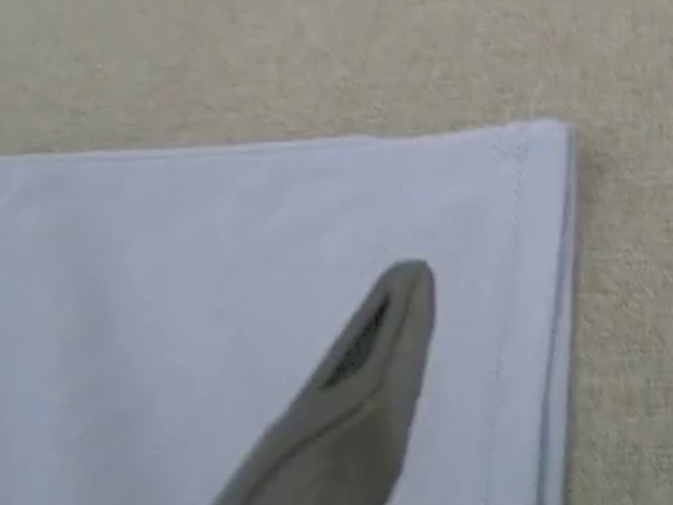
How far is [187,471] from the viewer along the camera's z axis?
0.200 meters

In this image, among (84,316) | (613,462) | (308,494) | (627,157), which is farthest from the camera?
(84,316)

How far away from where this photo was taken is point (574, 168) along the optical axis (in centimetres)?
19.9

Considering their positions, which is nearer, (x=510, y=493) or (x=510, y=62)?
(x=510, y=493)

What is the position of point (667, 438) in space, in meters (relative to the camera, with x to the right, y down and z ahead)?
(0.069, 0.041, 0.155)

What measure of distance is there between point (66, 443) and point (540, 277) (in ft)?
0.404

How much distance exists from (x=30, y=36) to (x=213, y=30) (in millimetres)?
85

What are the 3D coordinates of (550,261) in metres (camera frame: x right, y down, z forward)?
(0.052, 0.003, 0.187)

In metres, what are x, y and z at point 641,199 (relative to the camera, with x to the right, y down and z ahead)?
(0.076, -0.013, 0.186)

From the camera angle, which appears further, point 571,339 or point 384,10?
point 384,10

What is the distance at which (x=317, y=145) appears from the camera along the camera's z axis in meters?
0.241

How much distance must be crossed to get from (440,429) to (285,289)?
0.199ft

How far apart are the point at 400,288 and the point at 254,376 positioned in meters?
0.113

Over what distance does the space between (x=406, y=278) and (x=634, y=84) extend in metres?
0.140

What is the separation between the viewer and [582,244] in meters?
0.187

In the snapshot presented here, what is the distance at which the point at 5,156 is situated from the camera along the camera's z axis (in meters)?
0.295

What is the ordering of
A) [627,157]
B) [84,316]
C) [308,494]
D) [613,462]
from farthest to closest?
[84,316], [627,157], [613,462], [308,494]

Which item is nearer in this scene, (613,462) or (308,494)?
(308,494)

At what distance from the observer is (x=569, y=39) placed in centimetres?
22.7

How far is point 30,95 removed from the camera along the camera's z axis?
0.313 meters

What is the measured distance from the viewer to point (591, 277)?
181mm

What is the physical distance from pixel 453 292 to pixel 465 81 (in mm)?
75

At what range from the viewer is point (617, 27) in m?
0.223
